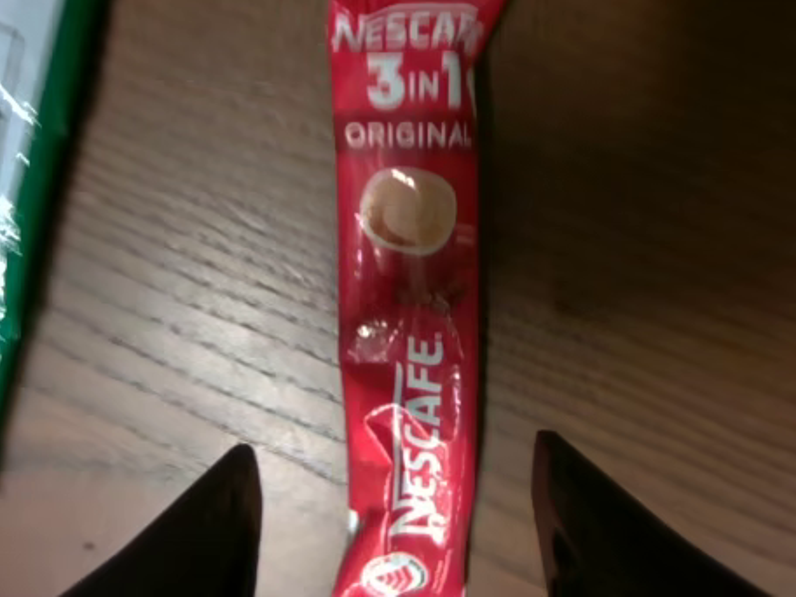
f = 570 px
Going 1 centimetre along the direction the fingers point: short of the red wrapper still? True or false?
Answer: True
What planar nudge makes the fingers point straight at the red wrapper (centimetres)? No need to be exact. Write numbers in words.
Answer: Right one centimetre; up seven centimetres
